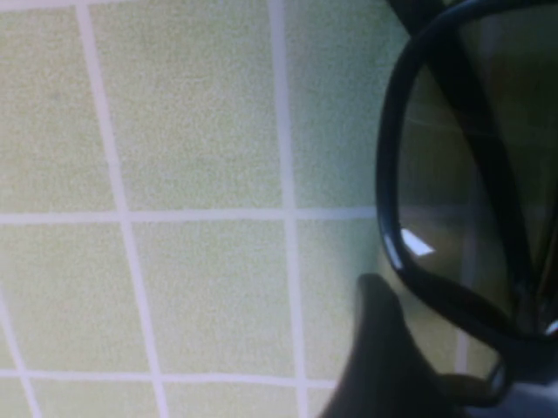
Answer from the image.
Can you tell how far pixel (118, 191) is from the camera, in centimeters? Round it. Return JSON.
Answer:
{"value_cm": 14}
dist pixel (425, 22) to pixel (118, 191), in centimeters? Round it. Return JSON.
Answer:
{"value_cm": 8}
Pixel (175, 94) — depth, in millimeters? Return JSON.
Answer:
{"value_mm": 122}
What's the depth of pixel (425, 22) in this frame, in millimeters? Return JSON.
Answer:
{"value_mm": 99}
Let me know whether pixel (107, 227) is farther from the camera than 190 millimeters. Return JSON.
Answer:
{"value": false}
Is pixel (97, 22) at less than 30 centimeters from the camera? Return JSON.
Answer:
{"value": true}
